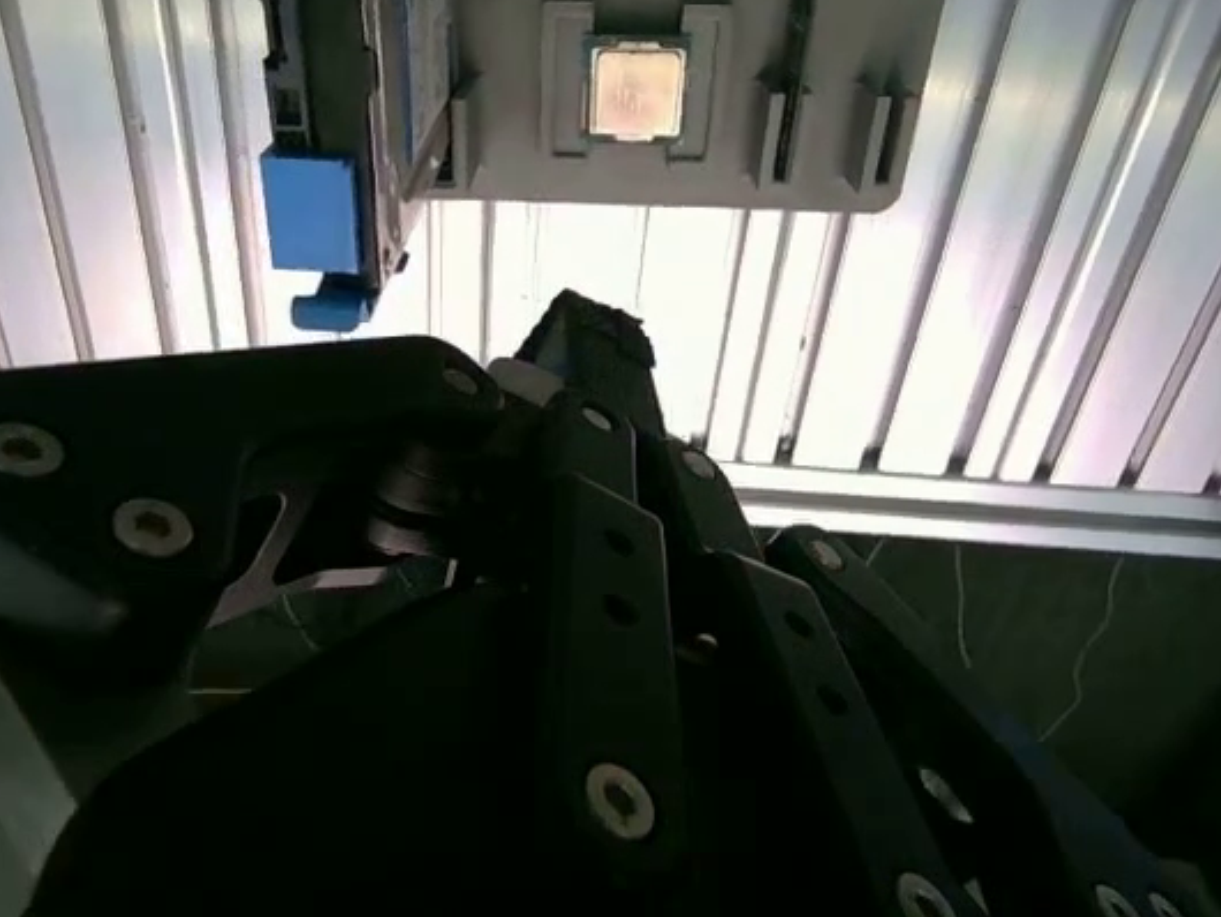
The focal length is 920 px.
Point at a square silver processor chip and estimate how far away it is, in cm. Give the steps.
Location: (639, 77)
Endpoints: (635, 142), (639, 43)
Size in pixels = √((639 - 635)² + (142 - 43)²) = 99 px
Physical size ≈ 3.3 cm
Depth = focal length × physical size / size in pixels = 920 × 3.3 / 99 = 30.7 cm
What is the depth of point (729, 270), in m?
0.375
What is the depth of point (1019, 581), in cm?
150.0
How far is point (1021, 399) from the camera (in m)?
0.400
